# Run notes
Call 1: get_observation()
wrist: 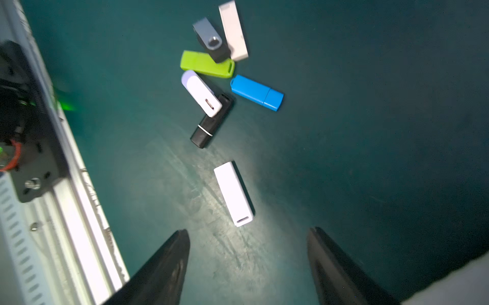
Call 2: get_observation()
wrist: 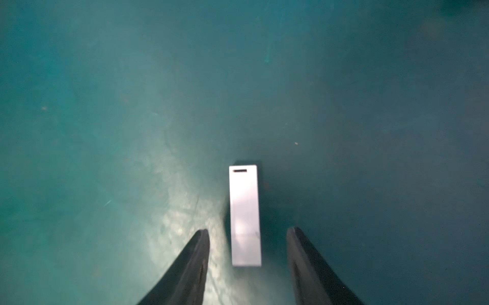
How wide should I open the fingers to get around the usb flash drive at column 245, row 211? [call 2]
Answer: 0.018 metres
